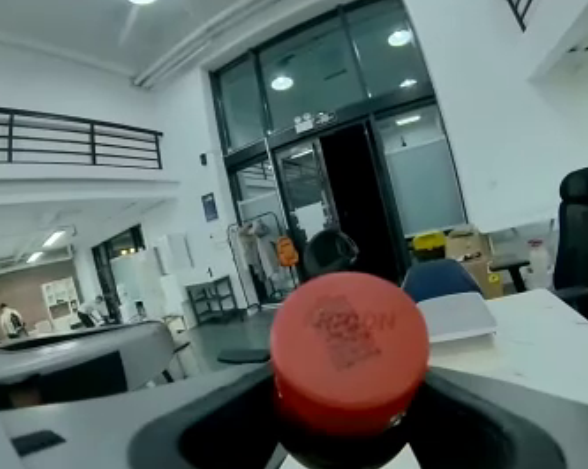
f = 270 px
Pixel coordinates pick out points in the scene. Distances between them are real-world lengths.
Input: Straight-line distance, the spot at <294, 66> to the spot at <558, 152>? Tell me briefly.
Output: Around 3.98 m, point to point.
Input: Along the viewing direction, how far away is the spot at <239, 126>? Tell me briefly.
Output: I'd say 4.47 m.
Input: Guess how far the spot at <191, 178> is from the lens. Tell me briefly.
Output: The spot at <191, 178> sits about 4.55 m away.
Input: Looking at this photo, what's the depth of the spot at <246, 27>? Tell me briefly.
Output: It's 3.75 m away.
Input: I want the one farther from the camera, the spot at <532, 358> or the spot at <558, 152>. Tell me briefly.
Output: The spot at <558, 152> is further away.
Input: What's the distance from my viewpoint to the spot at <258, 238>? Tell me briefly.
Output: It's about 3.80 m away.
